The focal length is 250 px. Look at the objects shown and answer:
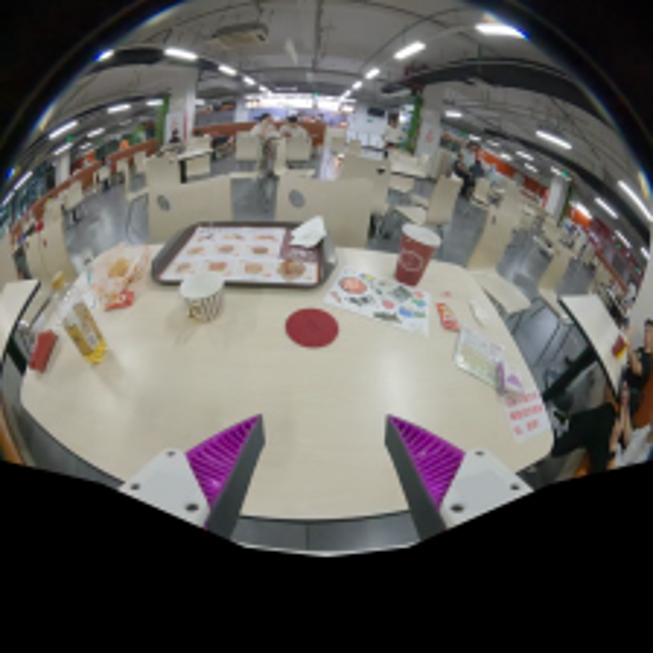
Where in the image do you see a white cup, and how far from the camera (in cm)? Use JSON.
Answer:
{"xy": [202, 298], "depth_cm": 36.0}

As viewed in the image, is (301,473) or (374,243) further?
(374,243)

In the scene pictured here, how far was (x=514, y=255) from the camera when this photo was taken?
310.8 cm

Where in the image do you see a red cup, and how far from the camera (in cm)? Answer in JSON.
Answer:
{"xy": [415, 260], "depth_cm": 50.2}

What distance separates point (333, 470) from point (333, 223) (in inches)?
30.94

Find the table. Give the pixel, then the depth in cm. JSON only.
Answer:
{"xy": [292, 395], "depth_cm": 33.6}

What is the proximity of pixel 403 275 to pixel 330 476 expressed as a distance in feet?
1.43

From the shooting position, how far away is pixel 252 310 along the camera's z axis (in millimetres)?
439

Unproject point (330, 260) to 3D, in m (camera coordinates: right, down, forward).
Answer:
(0.006, -0.135, 0.526)

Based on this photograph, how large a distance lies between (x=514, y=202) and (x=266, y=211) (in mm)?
3282

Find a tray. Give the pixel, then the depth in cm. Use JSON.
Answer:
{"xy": [243, 255], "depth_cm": 54.6}

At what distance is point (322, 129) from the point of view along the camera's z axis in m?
4.90

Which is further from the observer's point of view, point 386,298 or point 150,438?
point 386,298

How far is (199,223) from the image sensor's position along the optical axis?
640 mm

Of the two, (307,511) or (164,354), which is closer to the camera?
(307,511)

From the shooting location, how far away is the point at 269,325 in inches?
16.60

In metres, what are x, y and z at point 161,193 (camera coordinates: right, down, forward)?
(-0.603, -0.476, 0.678)

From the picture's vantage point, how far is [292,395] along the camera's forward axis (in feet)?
1.10

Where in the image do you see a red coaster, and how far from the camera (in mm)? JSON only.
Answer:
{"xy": [313, 327], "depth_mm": 427}

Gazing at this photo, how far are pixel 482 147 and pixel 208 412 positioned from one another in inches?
330.58

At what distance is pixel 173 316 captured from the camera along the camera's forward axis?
40.4 centimetres

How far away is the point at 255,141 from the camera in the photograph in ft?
9.34
